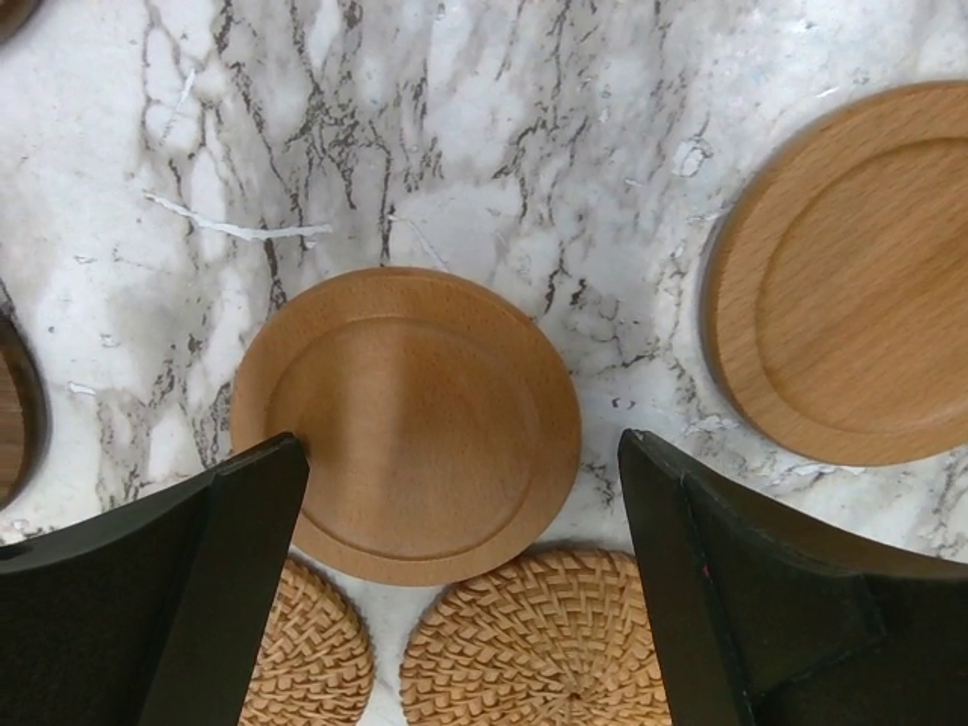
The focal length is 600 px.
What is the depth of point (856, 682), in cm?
5.9
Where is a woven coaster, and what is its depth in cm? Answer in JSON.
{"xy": [539, 642], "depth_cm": 17.7}
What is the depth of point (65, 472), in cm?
16.4
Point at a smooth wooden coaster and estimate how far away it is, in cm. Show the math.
Location: (835, 324)
Opposite edges: (835, 114), (835, 462)
Size in pixels = 462 − 114 = 348 px
Real size ≈ 8.3 cm
Distance = focal length × real size ÷ size in pixels = 600 × 8.3 ÷ 348 = 14.3 cm
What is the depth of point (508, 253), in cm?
14.0
